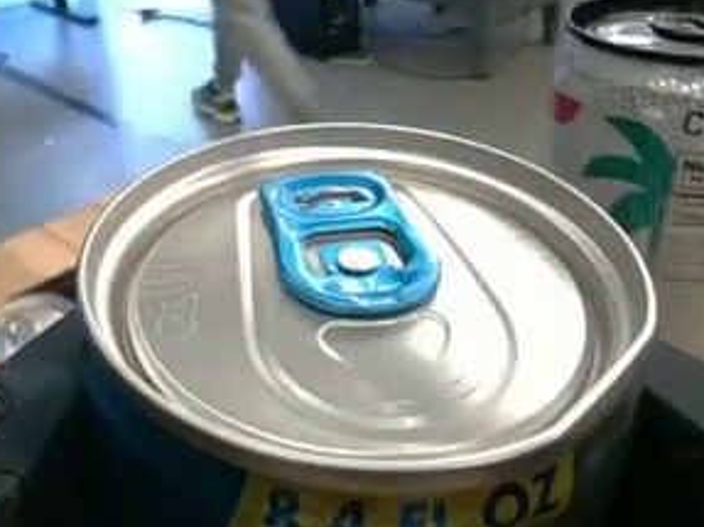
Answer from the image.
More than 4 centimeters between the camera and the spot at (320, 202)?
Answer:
Yes
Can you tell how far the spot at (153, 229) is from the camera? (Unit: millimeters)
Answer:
Depth: 79 millimeters.
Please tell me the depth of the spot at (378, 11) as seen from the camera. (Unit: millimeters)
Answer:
Roughly 3771 millimeters from the viewpoint.
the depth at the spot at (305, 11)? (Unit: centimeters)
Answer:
Looks like 331.5 centimeters.
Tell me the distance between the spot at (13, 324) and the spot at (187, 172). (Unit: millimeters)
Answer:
It's about 339 millimeters.
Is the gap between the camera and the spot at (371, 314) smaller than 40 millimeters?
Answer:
No
